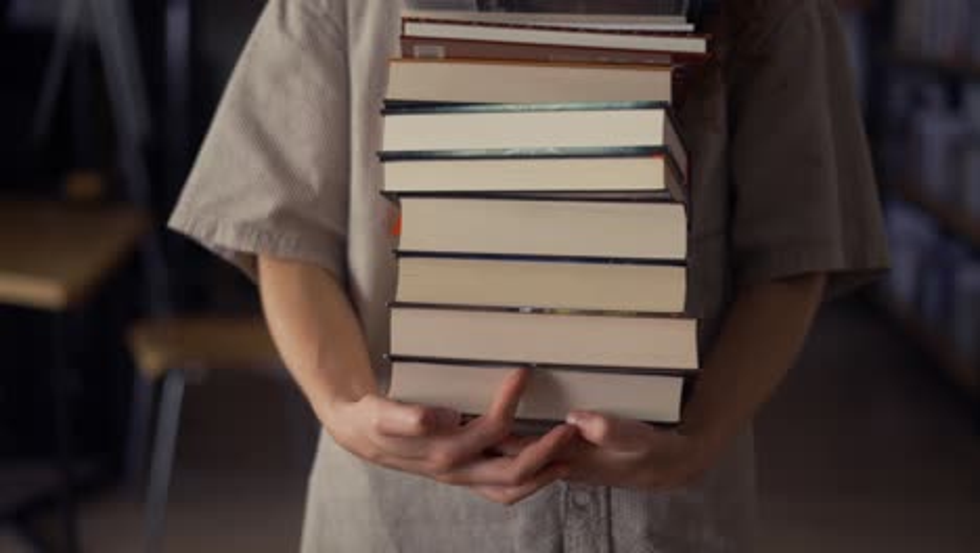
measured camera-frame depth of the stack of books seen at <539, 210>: 149.9 centimeters
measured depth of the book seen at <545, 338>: 151.6 centimeters
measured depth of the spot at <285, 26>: 171.1 centimeters
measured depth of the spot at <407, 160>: 151.0 centimeters
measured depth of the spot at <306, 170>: 170.9 centimeters
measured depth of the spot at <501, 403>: 149.3 centimeters
